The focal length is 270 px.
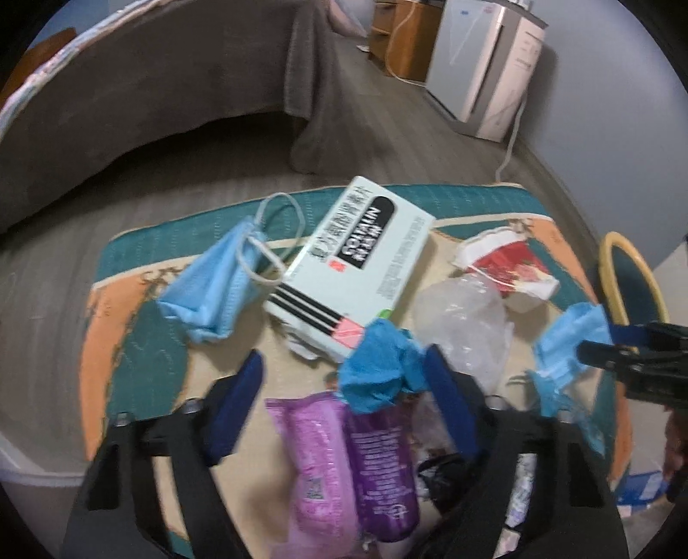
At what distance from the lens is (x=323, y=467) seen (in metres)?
0.117

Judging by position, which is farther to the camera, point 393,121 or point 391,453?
point 393,121

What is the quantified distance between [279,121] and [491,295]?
83.3cm

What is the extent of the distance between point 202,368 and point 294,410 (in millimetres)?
69

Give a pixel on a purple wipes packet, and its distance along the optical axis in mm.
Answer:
(340, 465), 116 mm

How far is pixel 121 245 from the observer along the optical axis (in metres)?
0.176

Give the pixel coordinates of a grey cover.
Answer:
(151,99)

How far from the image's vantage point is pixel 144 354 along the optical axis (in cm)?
14.4

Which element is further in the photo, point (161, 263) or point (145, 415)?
point (161, 263)

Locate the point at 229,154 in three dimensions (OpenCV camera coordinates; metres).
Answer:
(-0.319, -0.357, 0.616)

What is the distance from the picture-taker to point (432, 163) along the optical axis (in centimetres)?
67.7

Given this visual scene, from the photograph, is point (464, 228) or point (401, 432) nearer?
point (401, 432)

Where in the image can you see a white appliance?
(486, 65)

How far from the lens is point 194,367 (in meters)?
0.149

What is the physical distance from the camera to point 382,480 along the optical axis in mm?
108

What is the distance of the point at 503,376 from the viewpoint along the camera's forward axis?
16.6 centimetres

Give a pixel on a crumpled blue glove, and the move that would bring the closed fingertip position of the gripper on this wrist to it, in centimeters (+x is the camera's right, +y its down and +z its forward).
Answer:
(379,370), offset (1.4, 0.1, -2.6)

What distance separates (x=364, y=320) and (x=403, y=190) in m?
0.136

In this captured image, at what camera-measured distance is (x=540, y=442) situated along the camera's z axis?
0.053 metres

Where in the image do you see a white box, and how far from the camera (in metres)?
(357,258), 0.173 metres

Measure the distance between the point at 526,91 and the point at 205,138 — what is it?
1146 millimetres

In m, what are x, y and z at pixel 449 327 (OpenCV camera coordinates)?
(0.056, 0.024, 0.134)
